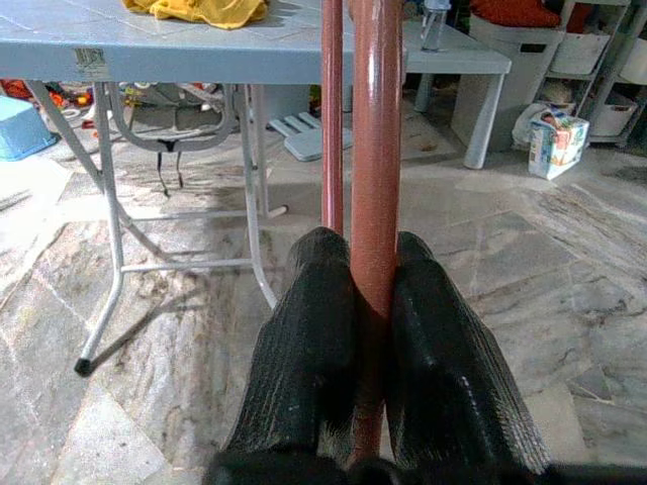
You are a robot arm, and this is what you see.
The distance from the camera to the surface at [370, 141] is 6.9 cm.
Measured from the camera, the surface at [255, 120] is 101.6 cm away.
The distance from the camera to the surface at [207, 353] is 98.4 cm.
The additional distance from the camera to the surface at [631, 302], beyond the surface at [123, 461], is 41.1 cm.
